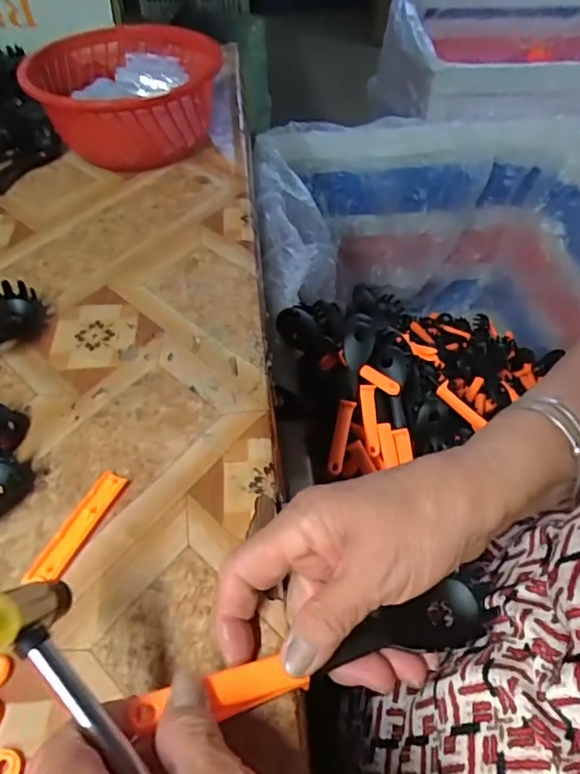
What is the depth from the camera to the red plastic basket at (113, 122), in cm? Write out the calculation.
Edge pixels: (17, 67), (221, 66)
True span across the view ≈ 20.1 cm
Apparent span = √((221 − 17)² + (67 − 66)²) = 204 px
Focal length ≈ 550 px
Depth = focal length × true span ÷ apparent span = 550 × 20.1 ÷ 204 = 54.2 cm
